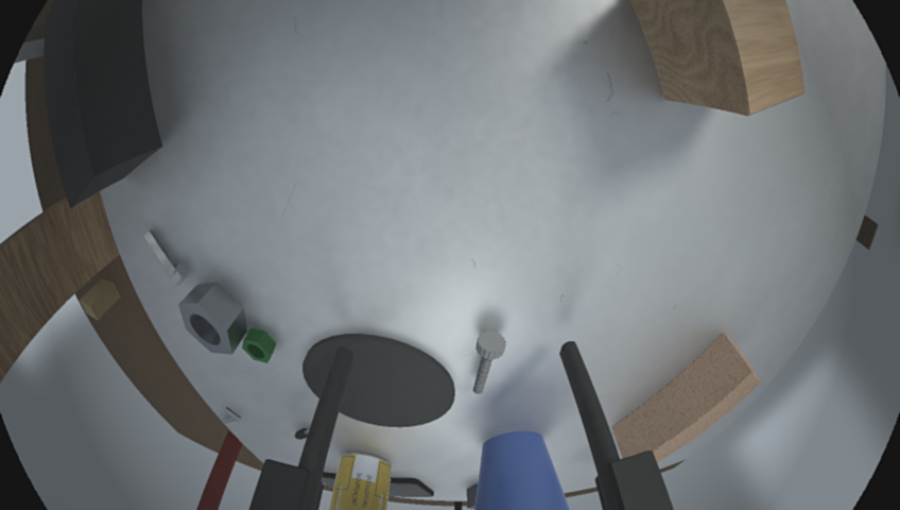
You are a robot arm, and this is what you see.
### What left-right shift would put the TCP in line with the plug? I need it in millimetres.
Left 135 mm

### left/right + up/down from the gripper's centerline to the box at (689, 402)
I need it in millimetres.
Right 180 mm; down 65 mm

### Work out how far left or right the coaster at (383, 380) is from the claw. I need it in millimetres.
Left 42 mm

### Current distance from fingertips to the nut at (218, 313)? I need it in millimetres.
130 mm

### In the wrist view, how should the gripper be shifted to sit in line with the bolt? I need it in millimetres.
Right 15 mm; up 5 mm

### How far is the cup displaced vertically from the end effector's aim, in the end effector frame? I need it in millimetres.
Down 108 mm

### how far r the fingers from the nut at (260, 341)
I need it in millimetres.
114 mm

### Tell the distance of the fingers tips to the block at (706, 68). I need it in millimetres.
154 mm

